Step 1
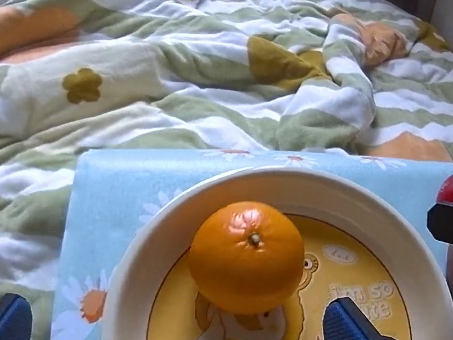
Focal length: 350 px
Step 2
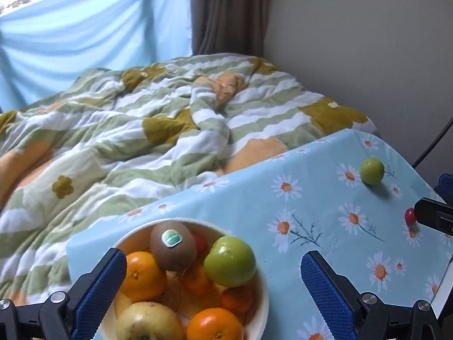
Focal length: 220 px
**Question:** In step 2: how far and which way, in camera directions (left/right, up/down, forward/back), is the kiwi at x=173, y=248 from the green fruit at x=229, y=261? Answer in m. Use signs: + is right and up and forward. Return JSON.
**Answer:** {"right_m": -0.057, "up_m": 0.011, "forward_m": 0.012}

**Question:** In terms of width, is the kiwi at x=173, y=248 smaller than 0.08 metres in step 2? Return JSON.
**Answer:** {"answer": true}

